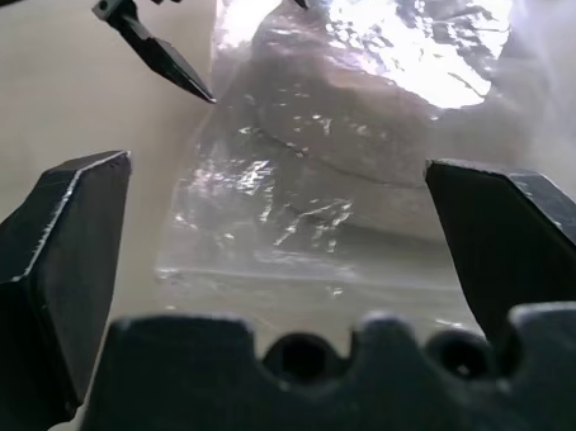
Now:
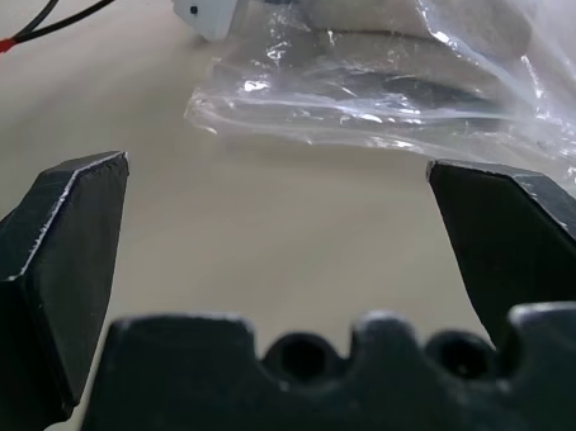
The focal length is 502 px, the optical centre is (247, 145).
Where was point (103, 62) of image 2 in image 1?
hidden
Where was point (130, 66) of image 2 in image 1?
hidden
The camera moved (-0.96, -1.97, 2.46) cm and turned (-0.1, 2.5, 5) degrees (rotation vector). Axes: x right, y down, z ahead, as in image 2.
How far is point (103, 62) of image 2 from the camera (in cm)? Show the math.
Same point in image 1: hidden, so can't triangulate
Estimated depth ~ 36.3 cm
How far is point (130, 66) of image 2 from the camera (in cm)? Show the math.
Same point in image 1: hidden, so can't triangulate
Estimated depth ~ 36.2 cm
